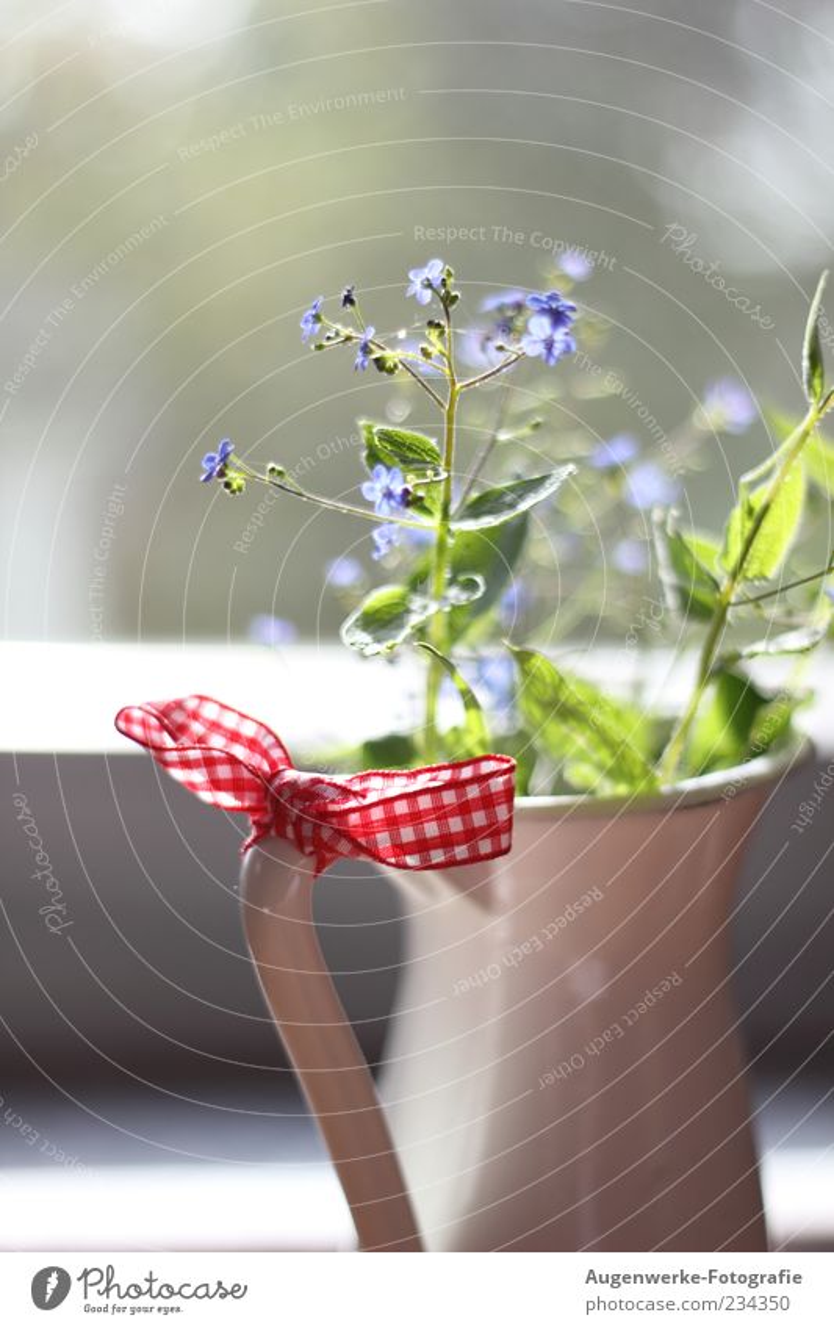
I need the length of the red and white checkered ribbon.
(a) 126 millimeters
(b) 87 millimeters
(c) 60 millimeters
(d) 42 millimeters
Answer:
b
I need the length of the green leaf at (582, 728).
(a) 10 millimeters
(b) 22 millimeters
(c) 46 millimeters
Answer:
c
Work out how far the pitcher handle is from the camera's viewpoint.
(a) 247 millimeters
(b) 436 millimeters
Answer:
b
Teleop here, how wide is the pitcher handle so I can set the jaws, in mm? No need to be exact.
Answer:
14 millimeters
